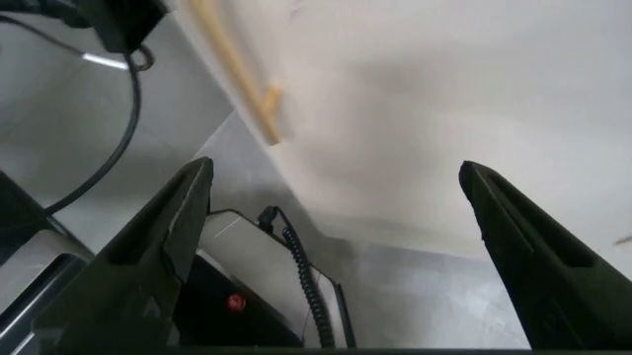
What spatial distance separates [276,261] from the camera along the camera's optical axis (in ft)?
2.08

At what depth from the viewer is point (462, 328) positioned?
0.62 m

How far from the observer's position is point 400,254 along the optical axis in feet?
2.29

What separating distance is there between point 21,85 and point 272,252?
0.52 meters

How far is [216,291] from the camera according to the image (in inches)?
24.98

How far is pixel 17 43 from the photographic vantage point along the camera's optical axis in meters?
0.51

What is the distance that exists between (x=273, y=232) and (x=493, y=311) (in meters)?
0.46

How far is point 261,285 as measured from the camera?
625 mm

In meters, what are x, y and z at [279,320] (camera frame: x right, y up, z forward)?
(-0.064, -0.263, 0.592)

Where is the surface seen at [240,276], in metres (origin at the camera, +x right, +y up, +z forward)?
(-0.147, -0.196, 0.640)

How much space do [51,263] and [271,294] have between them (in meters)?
0.34

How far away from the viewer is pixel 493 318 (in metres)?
0.61

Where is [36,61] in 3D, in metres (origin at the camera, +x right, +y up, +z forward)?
(-0.469, 0.195, 0.543)

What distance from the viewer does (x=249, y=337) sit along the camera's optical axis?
0.59 metres

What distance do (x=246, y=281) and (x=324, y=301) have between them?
0.518 ft

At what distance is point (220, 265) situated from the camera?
0.65 meters

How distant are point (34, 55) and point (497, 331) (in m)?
0.95

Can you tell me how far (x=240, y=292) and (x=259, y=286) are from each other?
0.04 metres
